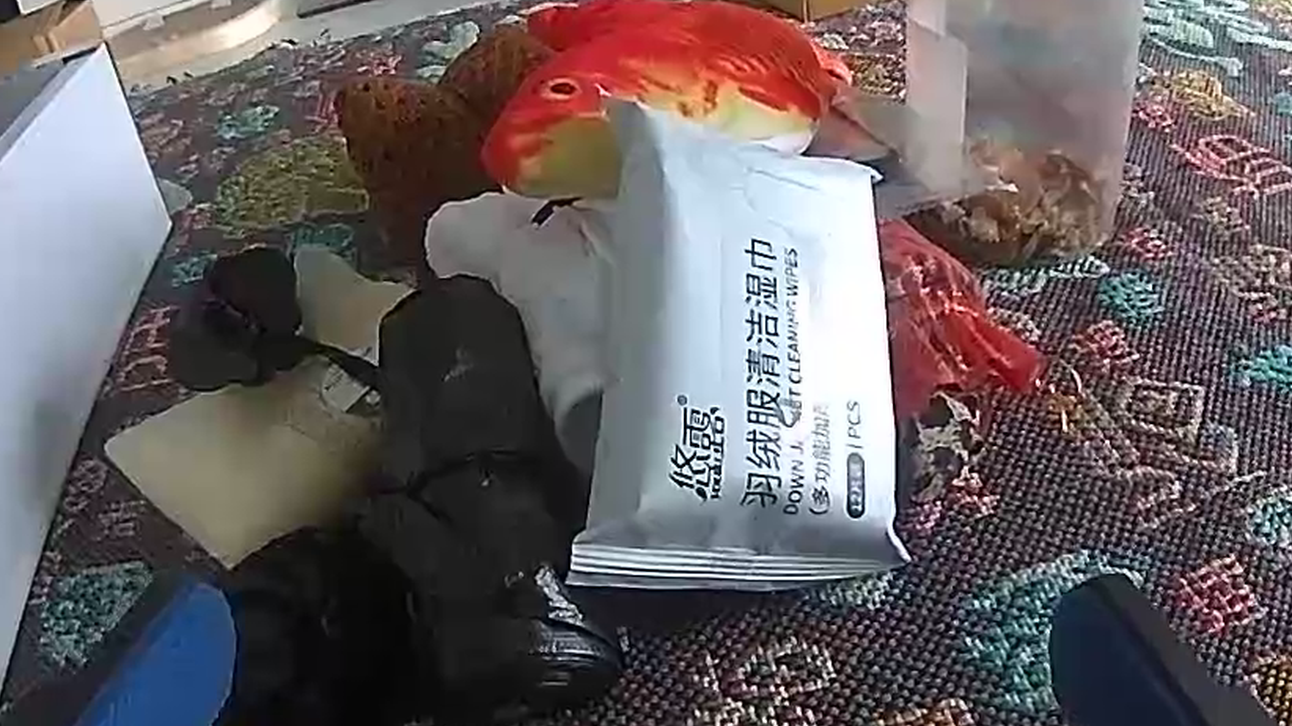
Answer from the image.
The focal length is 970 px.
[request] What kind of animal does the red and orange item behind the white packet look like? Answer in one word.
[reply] Fish
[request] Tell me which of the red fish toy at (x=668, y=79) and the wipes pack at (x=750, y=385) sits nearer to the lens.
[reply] The wipes pack.
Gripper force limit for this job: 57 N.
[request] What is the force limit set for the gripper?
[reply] 57 N
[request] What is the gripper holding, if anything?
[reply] The gripper isn't holding anything; its jaws are open and empty.
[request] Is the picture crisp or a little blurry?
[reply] A little blurry
